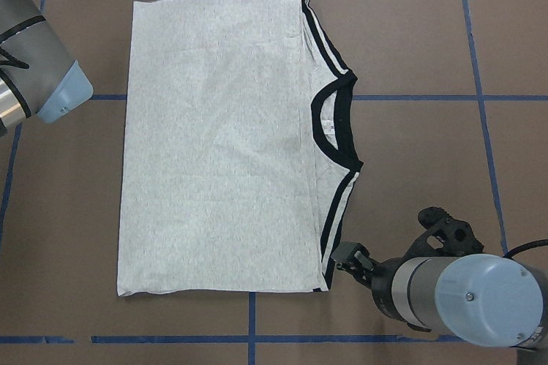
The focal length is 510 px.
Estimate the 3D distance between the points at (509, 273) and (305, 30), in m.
0.617
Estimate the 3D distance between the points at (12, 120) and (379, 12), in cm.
67.7
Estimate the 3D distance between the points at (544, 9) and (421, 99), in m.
0.324
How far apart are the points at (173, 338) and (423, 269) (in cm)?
41.3
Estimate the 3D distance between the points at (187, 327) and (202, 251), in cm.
11.2
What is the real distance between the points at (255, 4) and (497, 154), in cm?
50.1
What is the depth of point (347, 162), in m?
0.849
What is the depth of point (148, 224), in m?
0.815
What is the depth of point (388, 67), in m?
0.926
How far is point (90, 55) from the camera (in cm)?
92.6
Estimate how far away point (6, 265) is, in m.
0.791
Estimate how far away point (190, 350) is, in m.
0.751
